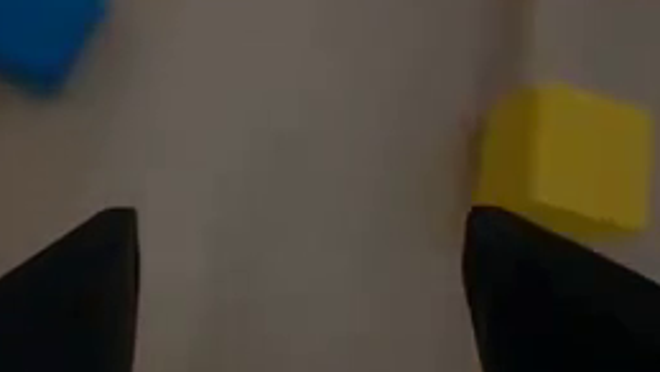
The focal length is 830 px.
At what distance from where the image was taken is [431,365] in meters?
0.211

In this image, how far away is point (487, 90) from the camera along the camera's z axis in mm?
233

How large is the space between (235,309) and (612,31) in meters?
0.139

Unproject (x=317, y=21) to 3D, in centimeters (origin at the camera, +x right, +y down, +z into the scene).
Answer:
(-0.4, -4.5, 22.3)

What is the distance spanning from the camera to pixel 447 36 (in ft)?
0.766

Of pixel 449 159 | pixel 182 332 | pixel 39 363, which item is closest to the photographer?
pixel 39 363

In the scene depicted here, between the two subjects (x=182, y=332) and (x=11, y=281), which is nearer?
(x=11, y=281)

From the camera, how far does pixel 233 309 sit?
200mm

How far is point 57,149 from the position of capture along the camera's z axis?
19.5 centimetres

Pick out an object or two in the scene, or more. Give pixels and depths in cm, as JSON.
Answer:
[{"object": "desk", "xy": [253, 24], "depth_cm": 21.8}, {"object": "yellow cube", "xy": [564, 159], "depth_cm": 19.9}]

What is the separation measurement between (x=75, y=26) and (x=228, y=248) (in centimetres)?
6.5

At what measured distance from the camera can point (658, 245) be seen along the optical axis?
9.37 inches

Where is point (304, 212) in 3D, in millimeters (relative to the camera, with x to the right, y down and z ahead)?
(-7, 6, 210)

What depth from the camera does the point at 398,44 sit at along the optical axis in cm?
22.9

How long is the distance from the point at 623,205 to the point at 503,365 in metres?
0.113

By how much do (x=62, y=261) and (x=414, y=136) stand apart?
0.489 ft

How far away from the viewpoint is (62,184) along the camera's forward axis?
194 mm

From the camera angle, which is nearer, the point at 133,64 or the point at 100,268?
the point at 100,268
